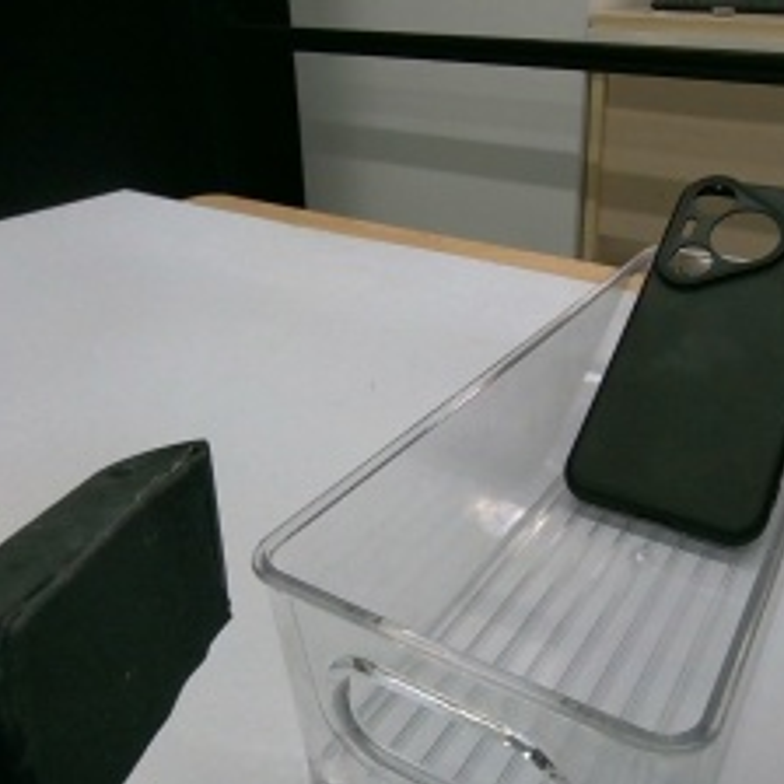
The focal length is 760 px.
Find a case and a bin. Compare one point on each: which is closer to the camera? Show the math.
Case: pixel (715, 362), depth ≈ 29.8 cm
Bin: pixel (575, 596), depth ≈ 25.1 cm
Compare the depths: 25.1 < 29.8
Answer: bin
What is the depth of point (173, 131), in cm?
159.8
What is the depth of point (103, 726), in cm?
6.9
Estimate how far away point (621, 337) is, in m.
0.315
